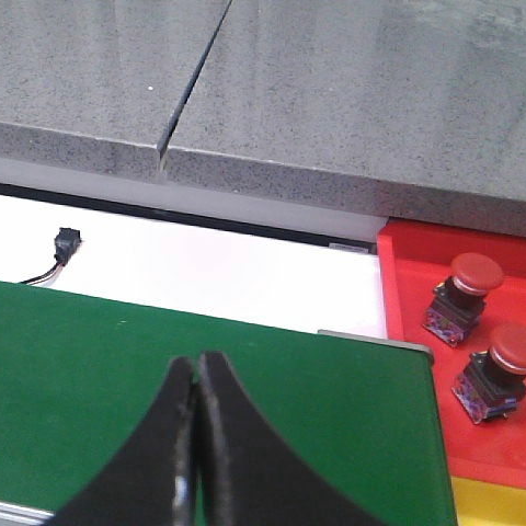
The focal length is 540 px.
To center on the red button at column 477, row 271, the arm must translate right.
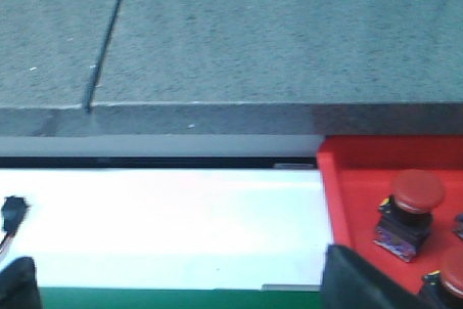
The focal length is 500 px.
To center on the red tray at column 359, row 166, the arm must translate right.
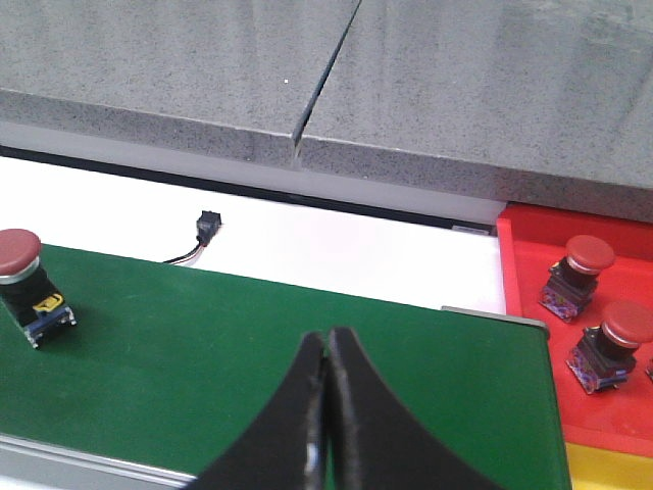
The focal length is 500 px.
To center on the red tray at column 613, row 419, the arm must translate right.
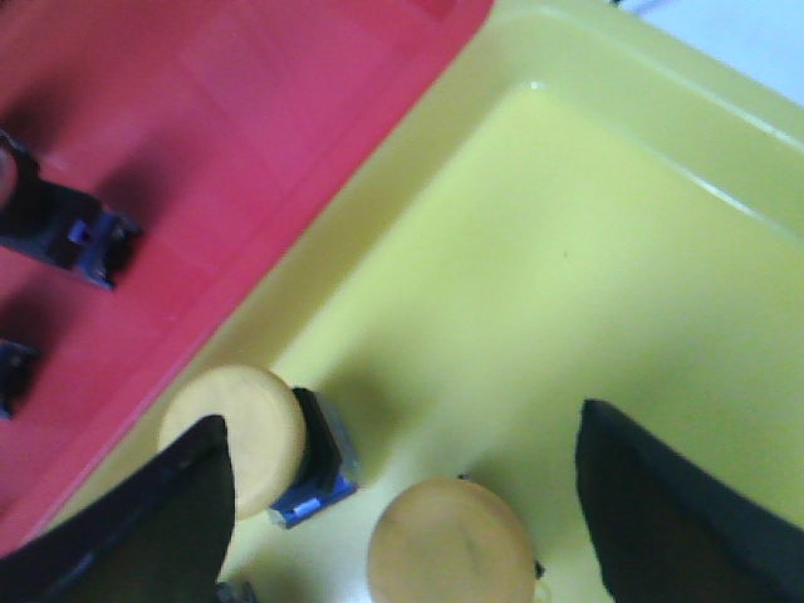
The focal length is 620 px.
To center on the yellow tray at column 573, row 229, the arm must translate right.
